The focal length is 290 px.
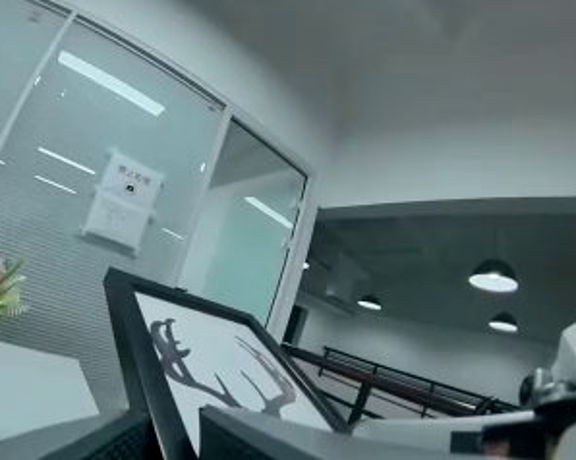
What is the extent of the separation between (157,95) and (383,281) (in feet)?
18.215

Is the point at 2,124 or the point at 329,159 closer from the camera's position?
the point at 2,124

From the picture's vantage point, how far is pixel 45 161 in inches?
41.13

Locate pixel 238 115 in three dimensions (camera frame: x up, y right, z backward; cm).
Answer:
(79.6, -30.0, -196.8)

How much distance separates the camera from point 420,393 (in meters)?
1.601

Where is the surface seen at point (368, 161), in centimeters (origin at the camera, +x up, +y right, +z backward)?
(53.4, 64.0, -242.6)

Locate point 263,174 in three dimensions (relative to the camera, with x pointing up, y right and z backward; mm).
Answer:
(412, -168, -2218)

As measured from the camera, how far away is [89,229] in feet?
3.945

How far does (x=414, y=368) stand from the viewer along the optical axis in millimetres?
5086

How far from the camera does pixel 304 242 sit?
2381 mm

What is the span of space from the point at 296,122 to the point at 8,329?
245.2 centimetres

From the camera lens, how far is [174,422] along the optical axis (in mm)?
97

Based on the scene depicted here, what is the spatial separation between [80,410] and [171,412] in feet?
2.126

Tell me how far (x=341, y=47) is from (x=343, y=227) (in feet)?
9.583

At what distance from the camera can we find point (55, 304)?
1047 mm

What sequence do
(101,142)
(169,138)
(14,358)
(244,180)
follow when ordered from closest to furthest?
(14,358), (101,142), (169,138), (244,180)

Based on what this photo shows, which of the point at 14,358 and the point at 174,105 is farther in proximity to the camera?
the point at 174,105

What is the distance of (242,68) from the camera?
6.736 ft

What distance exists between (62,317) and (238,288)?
3.890ft

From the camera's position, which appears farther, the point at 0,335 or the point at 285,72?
the point at 285,72

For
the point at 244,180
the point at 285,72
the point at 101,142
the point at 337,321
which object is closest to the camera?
the point at 101,142

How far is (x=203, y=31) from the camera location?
1824 mm

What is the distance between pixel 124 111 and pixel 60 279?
98.3cm
